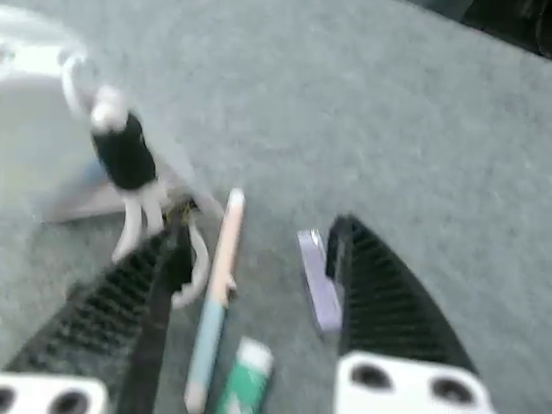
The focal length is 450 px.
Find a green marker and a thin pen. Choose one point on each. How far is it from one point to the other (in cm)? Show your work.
Green marker: pixel (246, 383), depth ≈ 25.4 cm
Thin pen: pixel (215, 292), depth ≈ 28.1 cm
Difference across the image ≈ 4.7 cm
Depth difference = 28.1 - 25.4 = 2.7 cm
Distance = sqrt(difference across the image^2 + depth difference^2) = sqrt(4.7^2 + 2.7^2) = 5.4 cm
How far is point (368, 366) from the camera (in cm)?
7.8
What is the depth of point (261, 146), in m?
0.346
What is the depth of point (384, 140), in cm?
34.9
